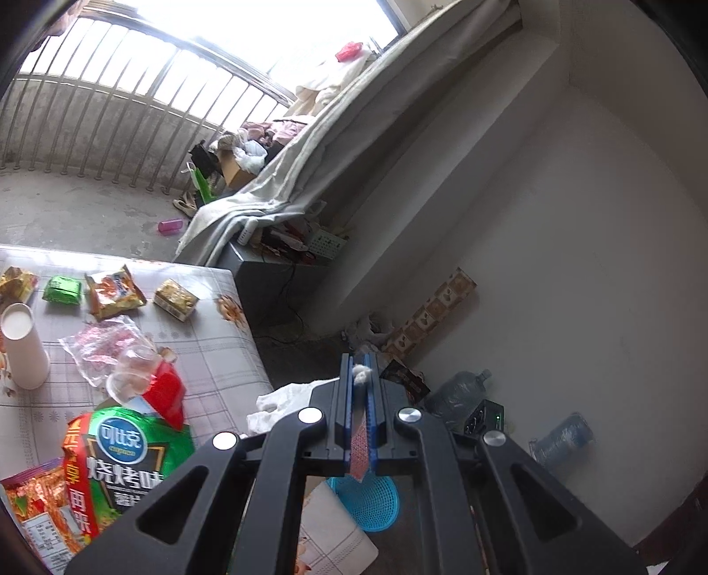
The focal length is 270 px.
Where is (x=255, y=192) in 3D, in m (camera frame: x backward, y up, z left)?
(-1.059, 0.456, 0.420)

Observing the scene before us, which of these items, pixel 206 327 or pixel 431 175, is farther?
pixel 431 175

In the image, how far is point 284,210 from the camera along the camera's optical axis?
3.342 feet

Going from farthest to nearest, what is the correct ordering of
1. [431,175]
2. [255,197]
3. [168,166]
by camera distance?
[168,166]
[431,175]
[255,197]

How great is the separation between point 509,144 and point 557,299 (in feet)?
3.344

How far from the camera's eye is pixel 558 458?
3.638 feet

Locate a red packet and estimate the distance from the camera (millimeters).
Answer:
[166,392], 235 millimeters

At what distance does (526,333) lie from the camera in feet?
4.839

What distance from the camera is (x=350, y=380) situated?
100 millimetres

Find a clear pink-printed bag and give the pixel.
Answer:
(106, 345)

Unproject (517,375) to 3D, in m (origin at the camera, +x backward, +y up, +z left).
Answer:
(-1.494, -0.505, -1.068)

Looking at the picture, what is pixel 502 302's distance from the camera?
156.1 cm

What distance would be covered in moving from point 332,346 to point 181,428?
1.329 m

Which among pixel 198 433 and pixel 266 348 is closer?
pixel 198 433

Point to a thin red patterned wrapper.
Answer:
(359, 447)

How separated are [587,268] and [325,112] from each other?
1.728 m

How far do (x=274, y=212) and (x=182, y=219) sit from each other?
3.028ft

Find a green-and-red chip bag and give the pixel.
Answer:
(120, 460)

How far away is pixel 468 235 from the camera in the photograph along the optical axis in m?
1.667

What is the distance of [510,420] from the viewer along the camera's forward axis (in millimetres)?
1497

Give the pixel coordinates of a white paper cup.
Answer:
[22,345]

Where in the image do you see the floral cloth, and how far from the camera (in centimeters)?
(213,336), 43.8 centimeters

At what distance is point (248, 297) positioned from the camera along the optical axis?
0.994 metres
